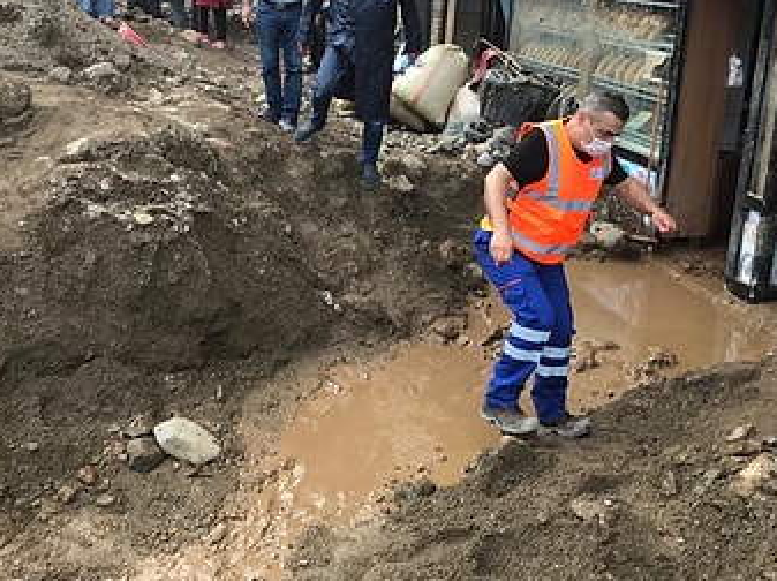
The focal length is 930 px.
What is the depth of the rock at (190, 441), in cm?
387.1
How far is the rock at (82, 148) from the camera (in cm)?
496.5
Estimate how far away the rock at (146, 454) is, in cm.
378.1
